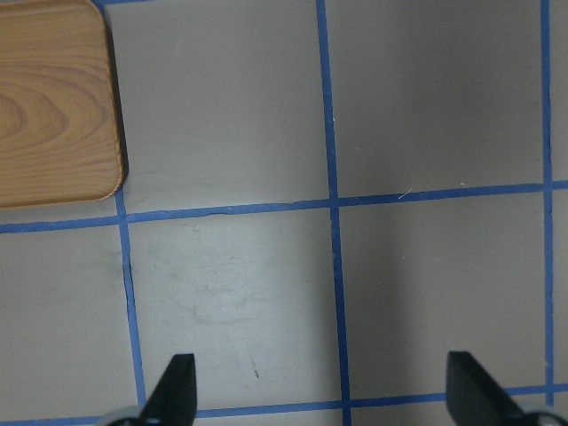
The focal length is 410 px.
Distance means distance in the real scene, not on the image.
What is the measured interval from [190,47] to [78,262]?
275 millimetres

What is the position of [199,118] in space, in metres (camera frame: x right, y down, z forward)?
(-0.099, -0.105, 0.459)

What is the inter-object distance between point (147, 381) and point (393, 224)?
0.342 metres

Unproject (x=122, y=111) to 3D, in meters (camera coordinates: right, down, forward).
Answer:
(-0.184, -0.113, 0.458)

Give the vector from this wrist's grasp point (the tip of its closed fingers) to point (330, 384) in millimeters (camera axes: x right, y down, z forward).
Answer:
(39, 145, 324)

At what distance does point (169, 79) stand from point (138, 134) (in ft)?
0.229

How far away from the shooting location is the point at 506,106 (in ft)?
1.493

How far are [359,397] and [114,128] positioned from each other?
41.9 cm

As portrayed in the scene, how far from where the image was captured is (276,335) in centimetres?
48.0

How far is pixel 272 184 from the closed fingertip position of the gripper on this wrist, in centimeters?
31.9

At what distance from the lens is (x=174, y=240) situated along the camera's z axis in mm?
471

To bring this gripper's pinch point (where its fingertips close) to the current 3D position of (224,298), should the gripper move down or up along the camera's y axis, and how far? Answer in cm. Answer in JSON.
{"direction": "down", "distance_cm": 4.2}

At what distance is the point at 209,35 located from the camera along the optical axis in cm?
45.1

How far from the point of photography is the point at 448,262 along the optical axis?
1.545 ft

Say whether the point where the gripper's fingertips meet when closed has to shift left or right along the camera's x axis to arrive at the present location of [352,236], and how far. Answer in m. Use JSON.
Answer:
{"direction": "right", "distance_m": 0.062}

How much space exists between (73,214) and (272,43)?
0.974 ft

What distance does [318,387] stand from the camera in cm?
48.5

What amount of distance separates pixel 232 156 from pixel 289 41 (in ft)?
0.464

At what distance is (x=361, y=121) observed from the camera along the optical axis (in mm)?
458

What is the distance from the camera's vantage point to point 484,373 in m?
0.128

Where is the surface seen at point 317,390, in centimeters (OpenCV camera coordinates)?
(3.5, 21.1, 48.5)

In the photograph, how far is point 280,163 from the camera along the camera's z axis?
1.517 feet
